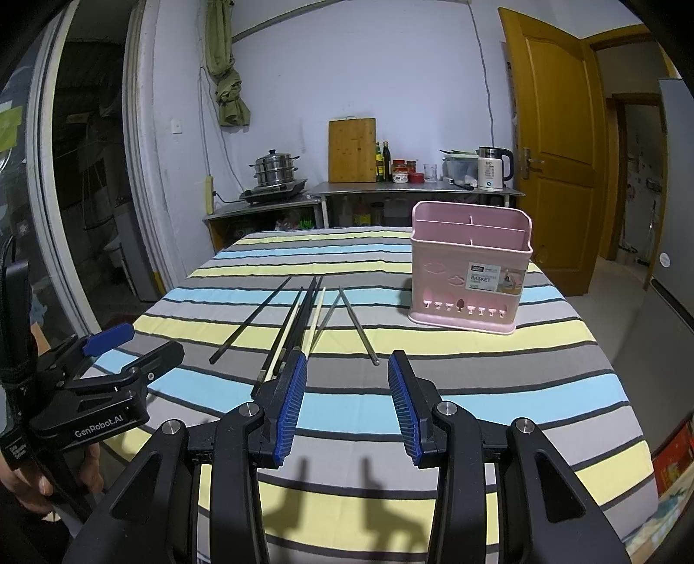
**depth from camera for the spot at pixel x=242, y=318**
That's 15.1 in.

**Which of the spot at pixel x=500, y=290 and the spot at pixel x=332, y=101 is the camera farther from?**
It would be the spot at pixel x=332, y=101.

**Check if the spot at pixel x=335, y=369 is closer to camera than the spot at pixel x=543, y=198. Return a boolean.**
True

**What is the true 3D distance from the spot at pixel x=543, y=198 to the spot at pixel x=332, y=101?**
Roughly 57.8 in.

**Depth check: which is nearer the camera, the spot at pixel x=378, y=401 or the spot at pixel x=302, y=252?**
It looks like the spot at pixel x=378, y=401 is nearer.

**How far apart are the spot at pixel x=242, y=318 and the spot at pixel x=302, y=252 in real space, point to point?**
That's roughly 10.1 in.

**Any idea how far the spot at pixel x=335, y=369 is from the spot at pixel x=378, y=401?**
2.5 in

